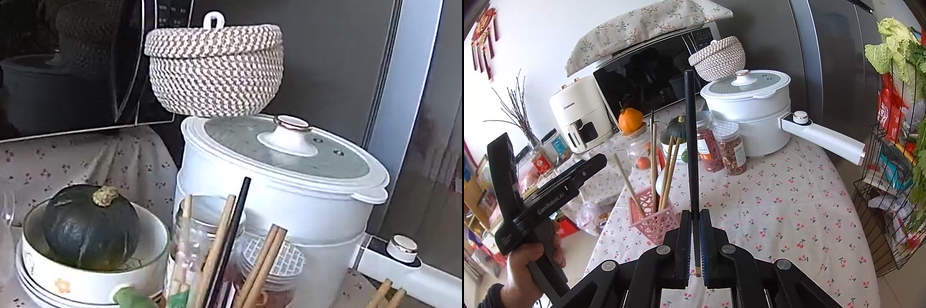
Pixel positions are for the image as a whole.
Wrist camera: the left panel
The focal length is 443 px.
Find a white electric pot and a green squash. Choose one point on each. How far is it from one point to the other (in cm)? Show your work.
White electric pot: pixel (288, 206), depth ≈ 38.4 cm
Green squash: pixel (93, 227), depth ≈ 40.6 cm
Gap across the image ≈ 17.8 cm
Depth gap = 40.6 − 38.4 = 2.2 cm
Straight-line distance = √(gap across the image² + depth gap²) = √(17.8² + 2.2²) = 17.9 cm
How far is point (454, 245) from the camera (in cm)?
156.8
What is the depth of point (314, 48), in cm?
66.1
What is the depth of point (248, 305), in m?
0.212
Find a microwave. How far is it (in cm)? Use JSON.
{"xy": [11, 38], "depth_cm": 44.8}
